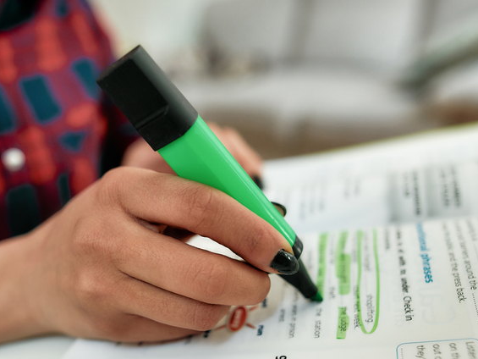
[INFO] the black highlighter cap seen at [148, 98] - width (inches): 0.8
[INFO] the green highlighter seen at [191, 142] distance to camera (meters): 0.200
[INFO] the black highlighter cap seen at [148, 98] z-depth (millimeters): 194
